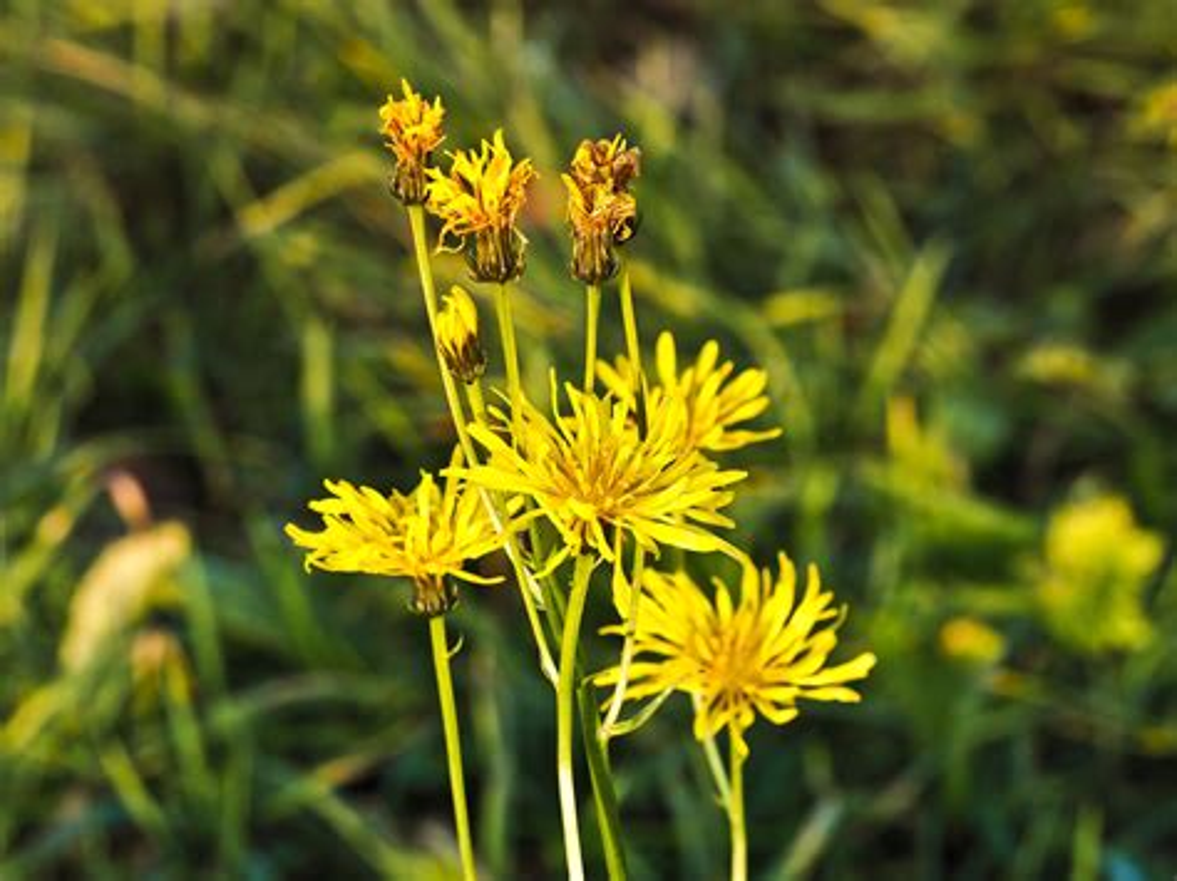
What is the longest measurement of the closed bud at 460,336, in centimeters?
1.0 centimeters

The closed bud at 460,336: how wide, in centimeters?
0.4 centimeters

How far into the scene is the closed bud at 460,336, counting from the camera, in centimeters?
28.7 centimeters

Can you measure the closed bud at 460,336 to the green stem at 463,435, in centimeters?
1.5 centimeters

